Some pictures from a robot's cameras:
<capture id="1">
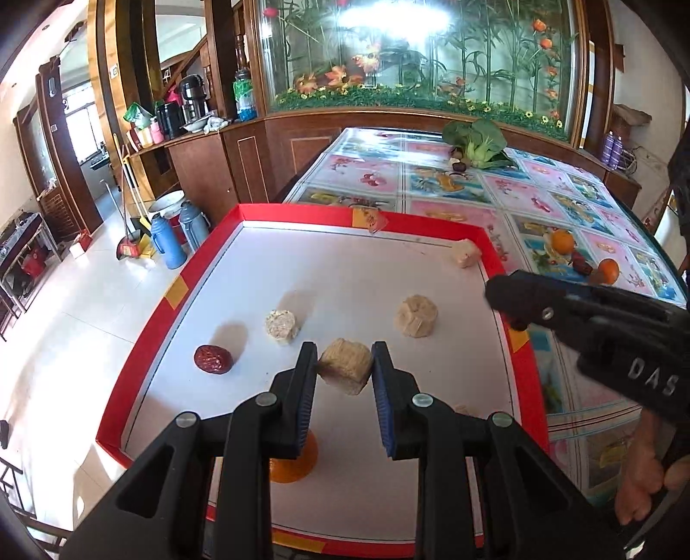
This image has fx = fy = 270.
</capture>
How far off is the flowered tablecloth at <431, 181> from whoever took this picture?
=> ~0.372 metres
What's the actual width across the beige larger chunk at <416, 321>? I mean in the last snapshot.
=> ~0.027 metres
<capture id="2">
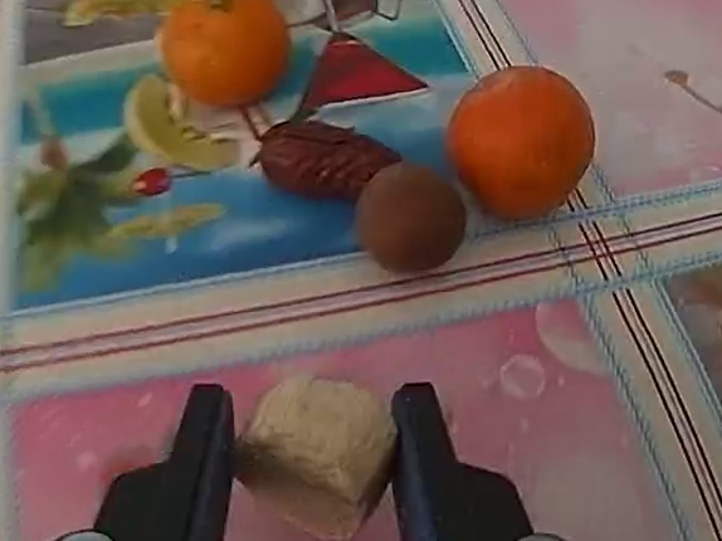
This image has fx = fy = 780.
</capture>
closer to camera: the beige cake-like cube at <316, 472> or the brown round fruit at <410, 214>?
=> the beige cake-like cube
